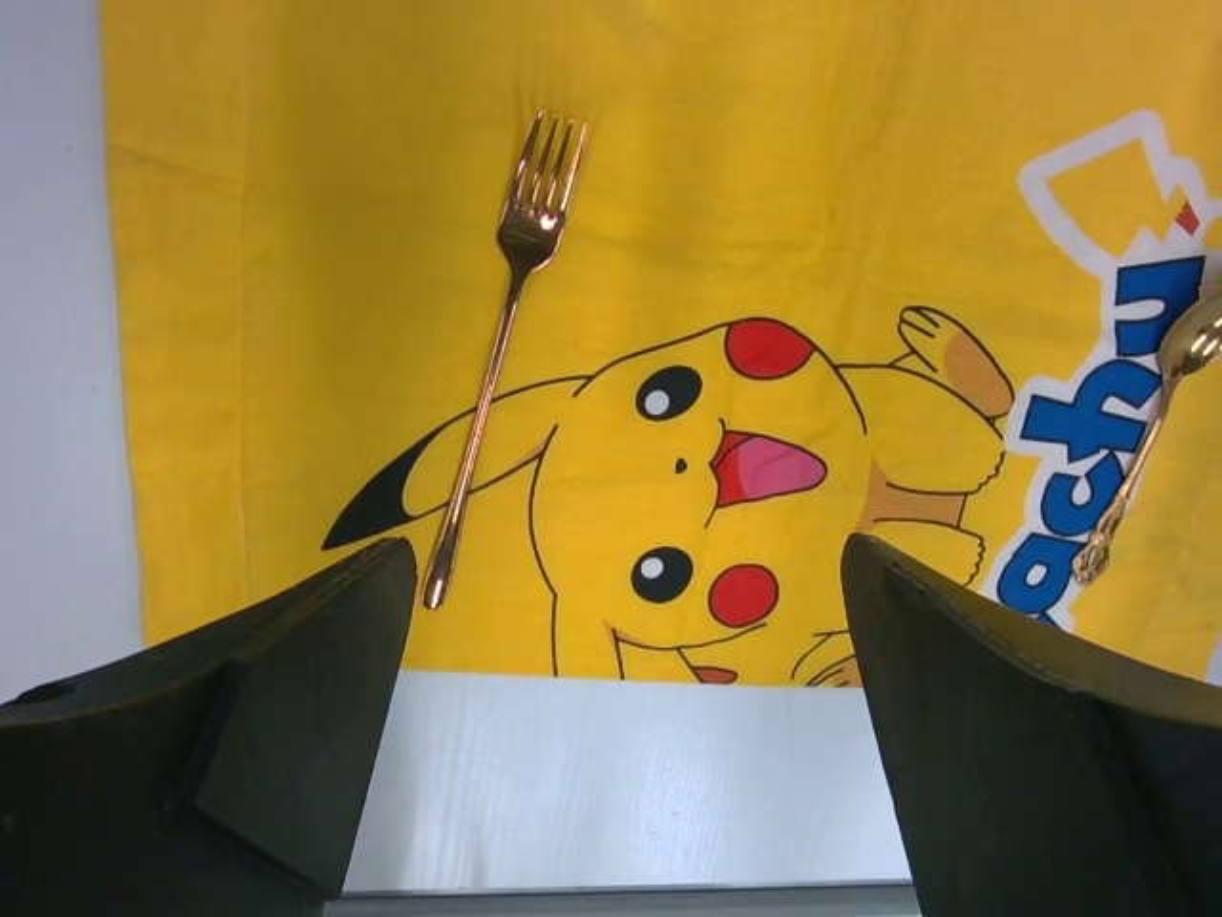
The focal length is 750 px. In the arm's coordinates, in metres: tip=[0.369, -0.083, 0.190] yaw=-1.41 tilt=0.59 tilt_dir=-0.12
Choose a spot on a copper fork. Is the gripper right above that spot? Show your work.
Copper fork: pixel (493, 363)
Where the gripper would land: (556, 385)
Error right in the image ≈ -0.025 m
Error up in the image ≈ 0.010 m
Image right, in the arm's axes = (cos(yaw), sin(yaw)) = (cos(-1.41), sin(-1.41)) = (0.160, -0.987)
Image up, in the arm's axes = (-sin(yaw), cos(yaw)) = (0.987, 0.160)
Move = error right × image right + error up × image up = -0.025 × (0.160, -0.987) + 0.010 × (0.987, 0.160) = (0.006, 0.026) m
Goal = tip + move = (0.369, -0.083) + (0.006, 0.026) = (0.375, -0.057) m
Length of the move = √(0.006² + 0.026²) = 0.027 m
Lined up (within 0.02 m)? 0.027 ≥ 0.02, so no
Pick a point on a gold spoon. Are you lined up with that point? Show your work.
Gold spoon: pixel (1192, 342)
Where the gripper would land: (556, 385)
Error right in the image ≈ 0.295 m
Error up in the image ≈ 0.009 m
Image right, in the arm's axes = (cos(yaw), sin(yaw)) = (cos(-1.41), sin(-1.41)) = (0.160, -0.987)
Image up, in the arm's axes = (-sin(yaw), cos(yaw)) = (0.987, 0.160)
Move = error right × image right + error up × image up = 0.295 × (0.160, -0.987) + 0.009 × (0.987, 0.160) = (0.056, -0.290) m
Goal = tip + move = (0.369, -0.083) + (0.056, -0.290) = (0.425, -0.373) m
Length of the move = √(0.056² + (-0.290)²) = 0.295 m
Lined up (within 0.02 m)? 0.295 ≥ 0.02, so no
